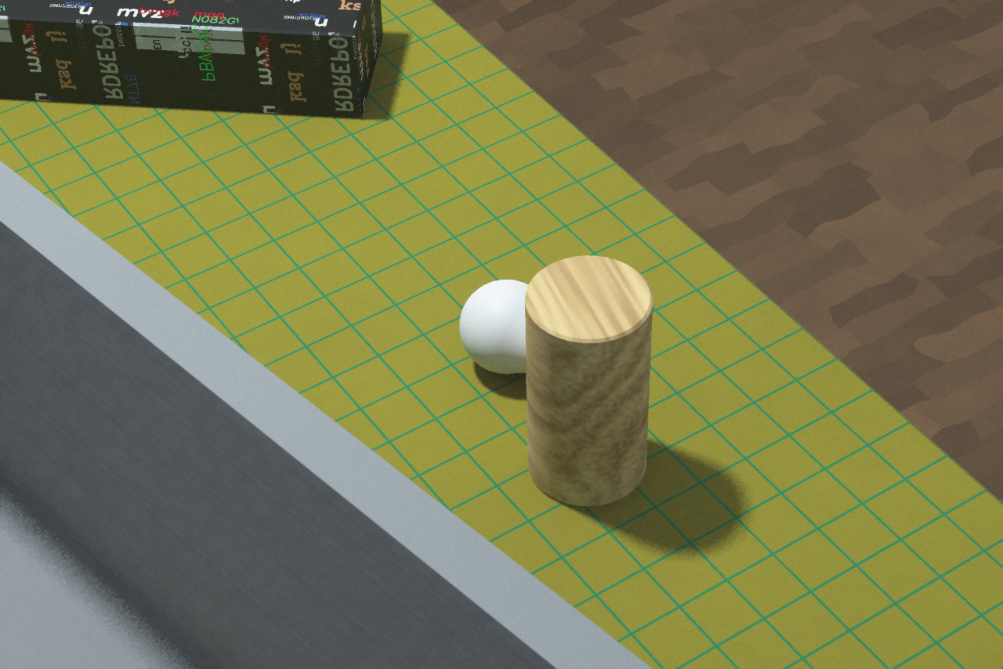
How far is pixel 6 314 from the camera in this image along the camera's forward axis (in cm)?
53.1

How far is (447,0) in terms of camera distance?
2.198 meters

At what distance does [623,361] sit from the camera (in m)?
0.554

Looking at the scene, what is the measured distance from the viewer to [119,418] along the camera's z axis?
1.670 ft

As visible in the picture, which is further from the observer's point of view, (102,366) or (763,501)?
(763,501)

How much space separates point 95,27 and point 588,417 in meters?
0.244

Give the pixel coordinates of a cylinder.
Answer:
(588, 378)

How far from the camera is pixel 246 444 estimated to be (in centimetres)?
45.9

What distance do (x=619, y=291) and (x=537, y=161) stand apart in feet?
0.493

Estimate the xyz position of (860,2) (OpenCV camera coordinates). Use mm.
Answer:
(370, -342, 2180)

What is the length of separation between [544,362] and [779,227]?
1.398 m

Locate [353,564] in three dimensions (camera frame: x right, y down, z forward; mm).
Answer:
(-31, 49, 449)

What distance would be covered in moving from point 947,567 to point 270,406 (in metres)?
0.213

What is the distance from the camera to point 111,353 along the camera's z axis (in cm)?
49.1

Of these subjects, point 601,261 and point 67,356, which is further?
point 601,261

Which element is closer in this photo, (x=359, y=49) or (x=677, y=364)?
(x=677, y=364)

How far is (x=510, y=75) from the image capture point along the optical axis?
73.4 centimetres

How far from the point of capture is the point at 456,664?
1.433ft
